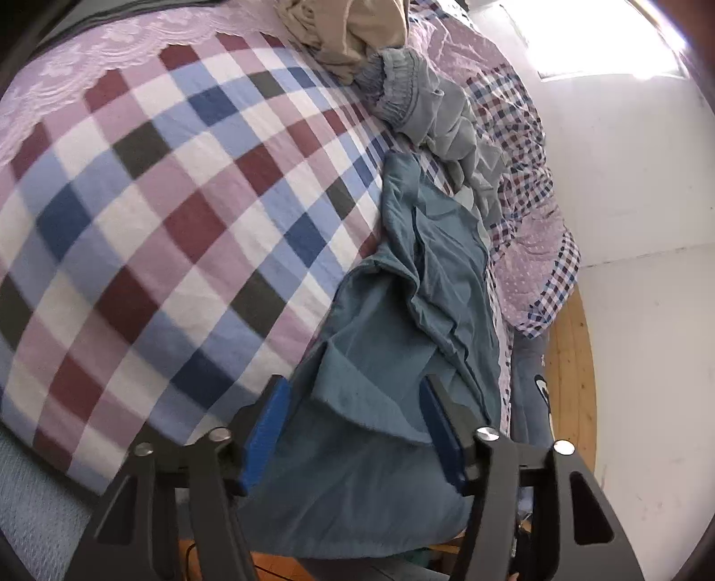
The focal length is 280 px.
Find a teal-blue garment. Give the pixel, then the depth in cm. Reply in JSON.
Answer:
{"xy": [402, 313], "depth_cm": 21.2}

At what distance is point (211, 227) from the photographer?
0.11 m

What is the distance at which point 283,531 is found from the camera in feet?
0.46

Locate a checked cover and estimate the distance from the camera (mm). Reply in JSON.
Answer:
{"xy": [156, 214], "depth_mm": 91}

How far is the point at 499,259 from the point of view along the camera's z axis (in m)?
0.79

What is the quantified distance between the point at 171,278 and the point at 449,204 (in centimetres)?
40.9

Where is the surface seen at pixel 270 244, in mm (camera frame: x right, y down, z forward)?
(-43, -35, 136)

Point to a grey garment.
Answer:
[438,125]

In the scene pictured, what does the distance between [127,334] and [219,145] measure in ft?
0.33

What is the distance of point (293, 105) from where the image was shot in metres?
0.15

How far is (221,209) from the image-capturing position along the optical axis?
114 millimetres

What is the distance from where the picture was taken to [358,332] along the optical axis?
172 millimetres

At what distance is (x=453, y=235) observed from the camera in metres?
0.36

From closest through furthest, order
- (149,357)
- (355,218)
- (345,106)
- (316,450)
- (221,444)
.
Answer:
(221,444), (149,357), (316,450), (355,218), (345,106)

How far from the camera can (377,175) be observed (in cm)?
23.1

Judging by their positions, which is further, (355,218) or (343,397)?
(355,218)

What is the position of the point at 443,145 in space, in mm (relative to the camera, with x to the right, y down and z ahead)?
(163, -295, 407)

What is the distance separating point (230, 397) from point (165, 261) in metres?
0.07

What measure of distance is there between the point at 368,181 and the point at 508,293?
81.6cm

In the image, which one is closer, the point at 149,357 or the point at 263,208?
the point at 149,357
